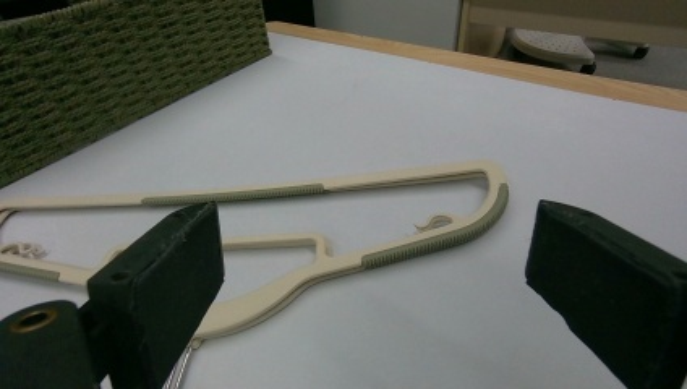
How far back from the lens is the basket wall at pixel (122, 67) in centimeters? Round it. 36
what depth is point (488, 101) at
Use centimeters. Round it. 36
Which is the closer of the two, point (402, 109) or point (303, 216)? point (303, 216)
